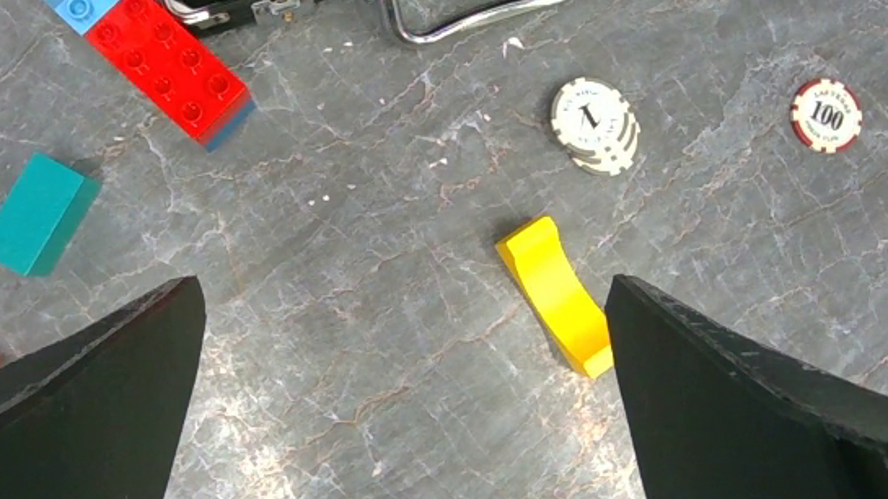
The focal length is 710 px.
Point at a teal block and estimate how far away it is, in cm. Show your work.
Position in the image: (49, 198)
Edge pixels: (8, 268), (67, 169)
Apparent size = sqrt((67 - 8)^2 + (268 - 169)^2) = 115 px
Real size ≈ 4.9 cm
Distance from the camera = focal length * real size / apparent size = 710 * 4.9 / 115 = 30.3 cm
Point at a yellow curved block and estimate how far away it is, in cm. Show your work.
Position in the image: (567, 309)
Edge pixels: (521, 229), (600, 373)
Apparent size = sqrt((600 - 521)^2 + (373 - 229)^2) = 164 px
Real size ≈ 7.7 cm
Distance from the camera = focal length * real size / apparent size = 710 * 7.7 / 164 = 33.3 cm
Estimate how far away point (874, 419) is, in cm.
7.5
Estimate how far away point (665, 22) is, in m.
0.373
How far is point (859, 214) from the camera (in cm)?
37.5
